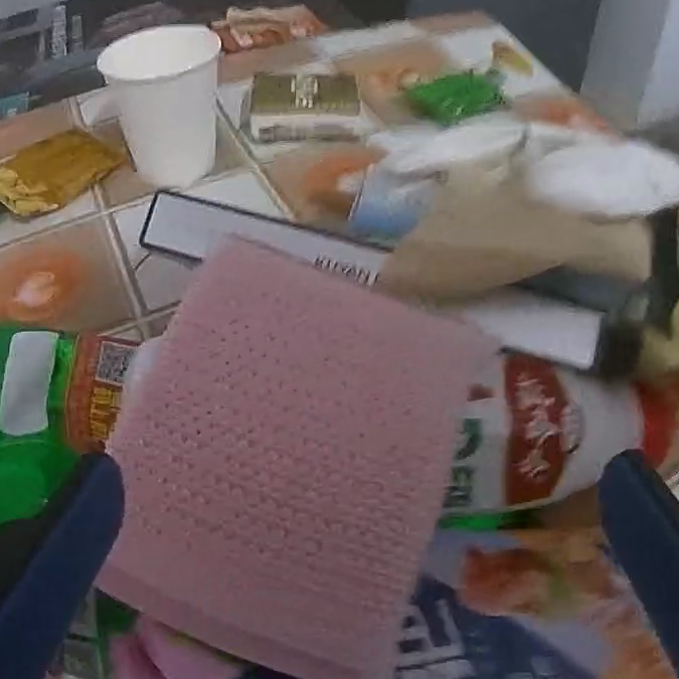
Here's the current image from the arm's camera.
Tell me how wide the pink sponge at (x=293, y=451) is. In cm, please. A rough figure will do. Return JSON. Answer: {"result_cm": 8}
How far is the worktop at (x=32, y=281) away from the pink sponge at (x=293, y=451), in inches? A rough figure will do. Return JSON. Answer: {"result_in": 10}
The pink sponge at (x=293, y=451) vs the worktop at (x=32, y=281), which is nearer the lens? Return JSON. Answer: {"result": "pink sponge"}
